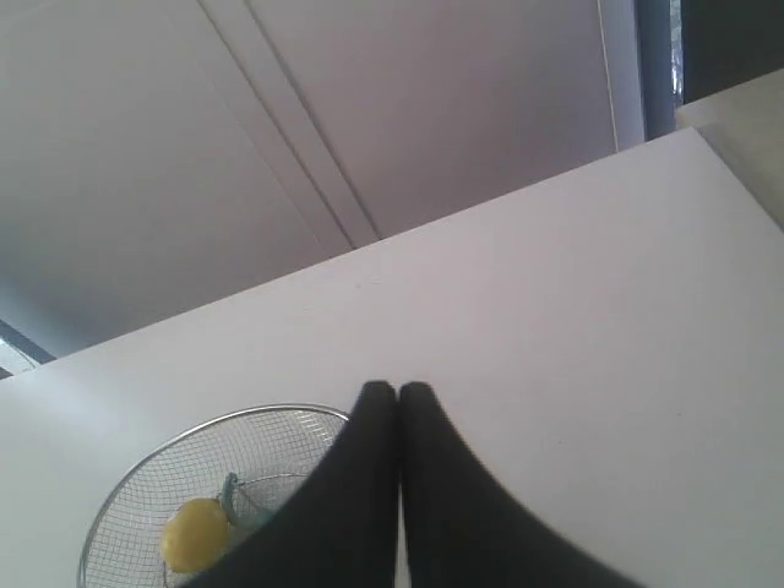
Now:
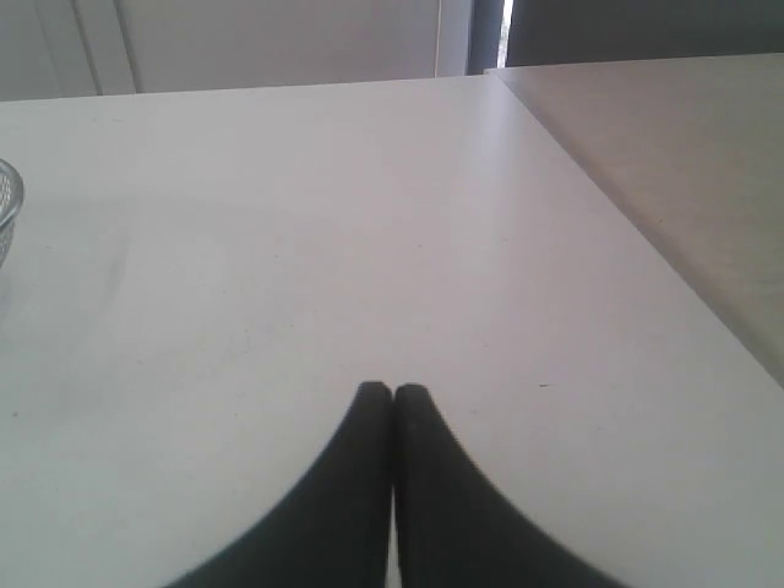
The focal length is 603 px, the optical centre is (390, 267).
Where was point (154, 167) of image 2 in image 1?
[421, 340]
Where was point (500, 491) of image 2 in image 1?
on the gripper
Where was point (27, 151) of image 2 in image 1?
[322, 336]
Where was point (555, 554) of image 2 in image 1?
on the gripper
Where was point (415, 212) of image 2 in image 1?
[660, 368]
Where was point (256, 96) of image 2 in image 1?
[469, 223]
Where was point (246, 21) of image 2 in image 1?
[418, 92]
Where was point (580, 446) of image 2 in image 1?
out of view
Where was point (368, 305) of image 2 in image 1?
[649, 496]
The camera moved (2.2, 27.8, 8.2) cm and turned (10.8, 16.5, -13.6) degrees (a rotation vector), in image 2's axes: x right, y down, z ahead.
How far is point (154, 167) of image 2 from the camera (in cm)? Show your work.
Match in image 1: (421, 340)
Lens distortion: small
Corrected for the turn = (421, 340) rotated by (-10.8, -16.5, 13.6) degrees = (209, 448)
Shift in y = 448 − 167 = 281 px
Pixels from centre = 448 − 267 = 181 px
Depth = (focal length × move down − pixels from centre × move ahead) / shift = (603 × 27.8 − 181 × 8.2) / 281 = (16763.4 − 1484.2) / 281 = 15279.2 / 281 = 54.4 cm
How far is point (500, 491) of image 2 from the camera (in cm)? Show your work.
Match in image 1: it moves with the camera, so can't triangulate
Depth by eye ≈ 7.5 cm
